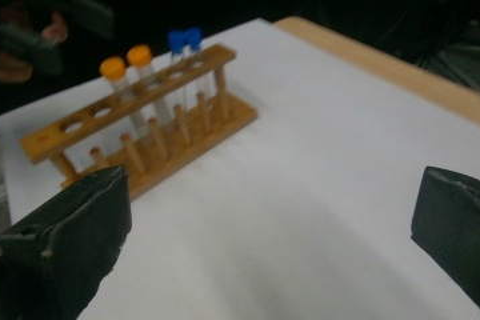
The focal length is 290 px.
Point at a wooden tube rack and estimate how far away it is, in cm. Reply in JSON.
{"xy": [203, 124], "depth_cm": 34.3}
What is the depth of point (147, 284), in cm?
25.0
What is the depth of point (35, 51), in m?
0.21
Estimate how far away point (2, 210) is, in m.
1.13
